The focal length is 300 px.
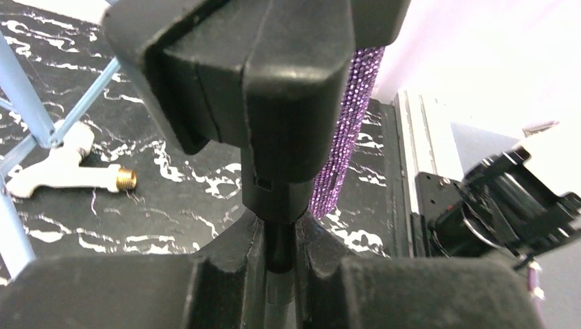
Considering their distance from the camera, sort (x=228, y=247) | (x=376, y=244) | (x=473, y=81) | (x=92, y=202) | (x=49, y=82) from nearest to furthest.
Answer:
(x=228, y=247) → (x=92, y=202) → (x=376, y=244) → (x=49, y=82) → (x=473, y=81)

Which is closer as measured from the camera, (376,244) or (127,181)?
(127,181)

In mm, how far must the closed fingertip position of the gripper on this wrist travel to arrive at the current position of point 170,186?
218

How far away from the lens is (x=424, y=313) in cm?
3.0

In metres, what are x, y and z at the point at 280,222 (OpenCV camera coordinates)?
(-0.002, 0.019, 0.103)

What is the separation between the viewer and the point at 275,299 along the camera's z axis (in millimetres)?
135

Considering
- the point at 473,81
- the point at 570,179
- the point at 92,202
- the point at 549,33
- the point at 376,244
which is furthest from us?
the point at 473,81

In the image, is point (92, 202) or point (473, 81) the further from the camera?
point (473, 81)

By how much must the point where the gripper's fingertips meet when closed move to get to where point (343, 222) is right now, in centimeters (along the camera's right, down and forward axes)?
(7.0, 4.6, 19.6)

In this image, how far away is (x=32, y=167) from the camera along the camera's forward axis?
28.7 centimetres

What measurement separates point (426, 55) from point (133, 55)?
1.724 feet

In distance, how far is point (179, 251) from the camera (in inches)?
11.27

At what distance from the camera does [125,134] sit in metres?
0.358

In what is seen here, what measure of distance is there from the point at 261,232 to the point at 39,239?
0.910 feet

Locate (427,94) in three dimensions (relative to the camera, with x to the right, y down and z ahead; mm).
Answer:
(259, -132, 536)

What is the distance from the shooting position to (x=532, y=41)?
0.434m

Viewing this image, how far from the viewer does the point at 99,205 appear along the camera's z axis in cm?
29.8

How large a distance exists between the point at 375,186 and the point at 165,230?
25.9 centimetres

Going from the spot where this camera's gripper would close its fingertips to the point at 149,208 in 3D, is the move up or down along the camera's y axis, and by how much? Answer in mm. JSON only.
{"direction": "down", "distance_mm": 25}

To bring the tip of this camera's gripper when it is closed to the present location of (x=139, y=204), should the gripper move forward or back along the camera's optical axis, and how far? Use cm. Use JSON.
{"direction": "forward", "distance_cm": 15.8}

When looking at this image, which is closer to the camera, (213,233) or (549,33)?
(213,233)

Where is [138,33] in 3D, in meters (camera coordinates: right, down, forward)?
(-0.024, -0.022, 0.048)

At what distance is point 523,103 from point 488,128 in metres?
0.070

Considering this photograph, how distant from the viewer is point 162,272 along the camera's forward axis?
32mm

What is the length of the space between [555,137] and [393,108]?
316 mm

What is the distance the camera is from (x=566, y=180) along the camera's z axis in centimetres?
21.7

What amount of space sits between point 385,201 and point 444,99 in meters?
0.282
